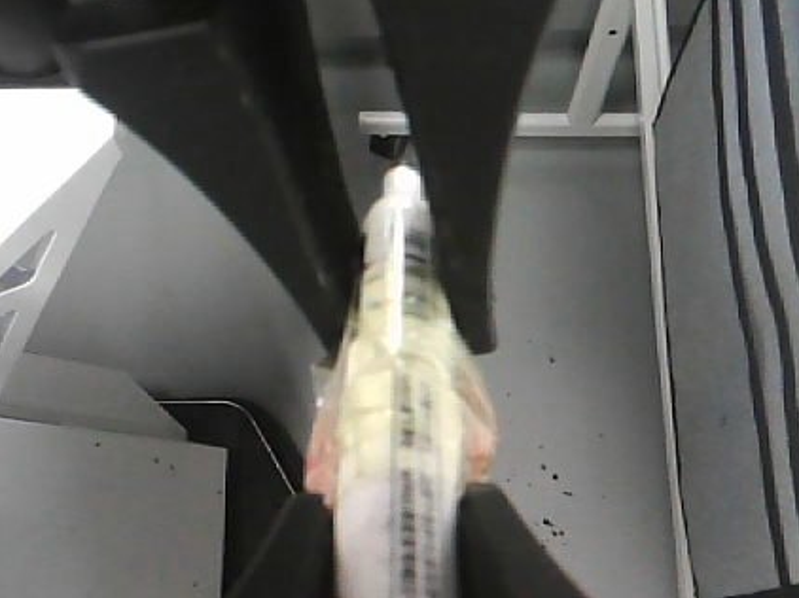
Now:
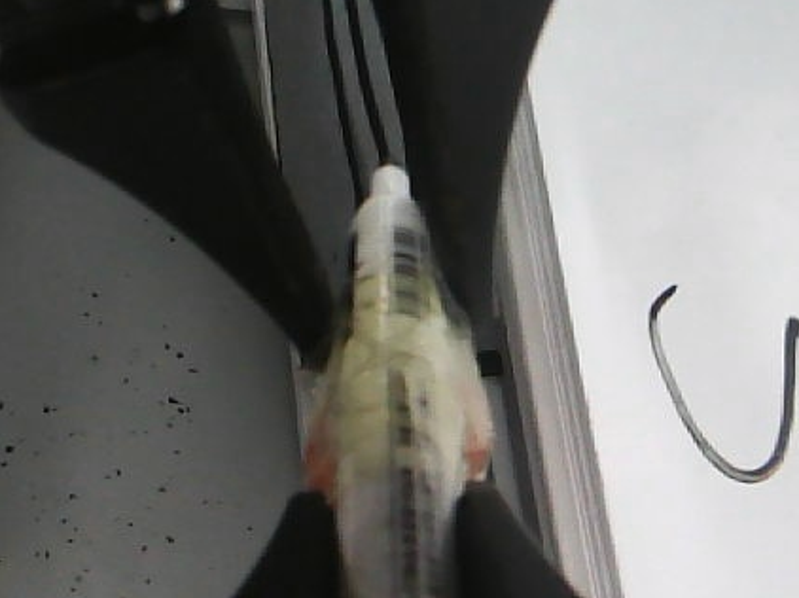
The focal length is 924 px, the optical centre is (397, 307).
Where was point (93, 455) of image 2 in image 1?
hidden
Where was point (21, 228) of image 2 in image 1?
hidden
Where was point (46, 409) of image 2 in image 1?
hidden
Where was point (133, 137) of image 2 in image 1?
moved
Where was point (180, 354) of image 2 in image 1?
[556, 475]
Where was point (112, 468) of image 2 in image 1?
hidden
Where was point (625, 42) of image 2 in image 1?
out of view
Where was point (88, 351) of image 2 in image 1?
hidden
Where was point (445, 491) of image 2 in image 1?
moved
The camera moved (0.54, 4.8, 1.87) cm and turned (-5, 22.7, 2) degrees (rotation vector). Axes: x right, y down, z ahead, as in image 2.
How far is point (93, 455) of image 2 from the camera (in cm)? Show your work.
In image 1: hidden, so can't triangulate
Depth by eye ≈ 104.7 cm
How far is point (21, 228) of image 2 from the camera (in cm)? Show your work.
In image 1: hidden, so can't triangulate
Depth by eye ≈ 108.5 cm
